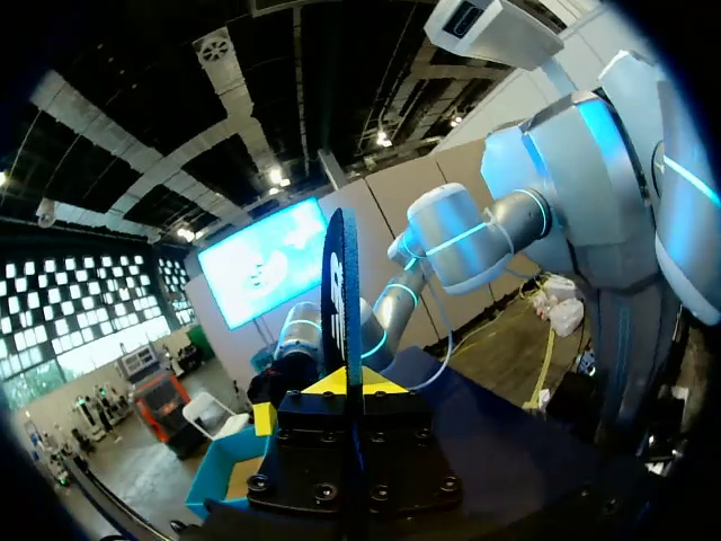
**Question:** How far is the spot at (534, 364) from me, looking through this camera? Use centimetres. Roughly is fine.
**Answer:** 132 cm

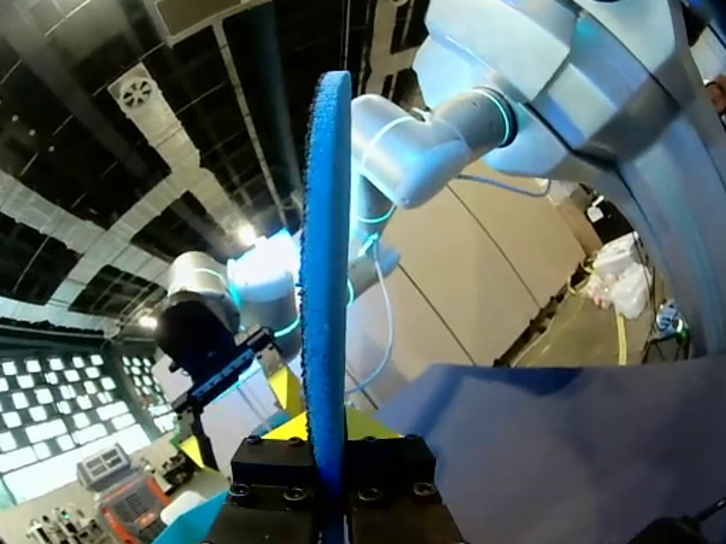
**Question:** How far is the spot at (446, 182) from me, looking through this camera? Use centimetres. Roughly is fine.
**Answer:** 43 cm

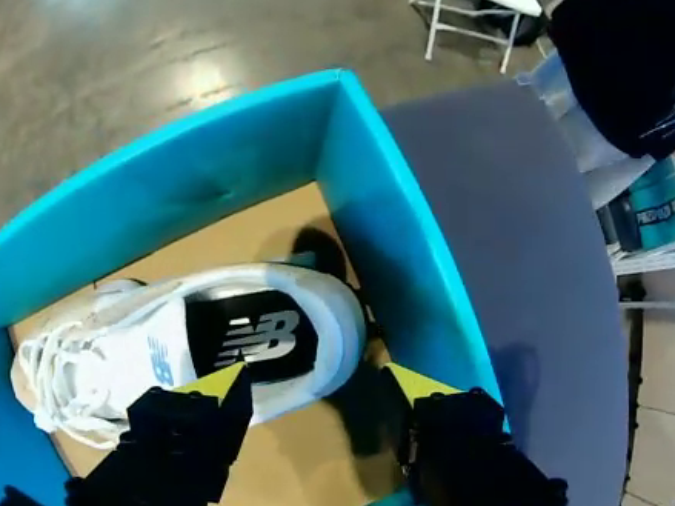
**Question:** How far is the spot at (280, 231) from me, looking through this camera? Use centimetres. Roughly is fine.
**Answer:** 25 cm

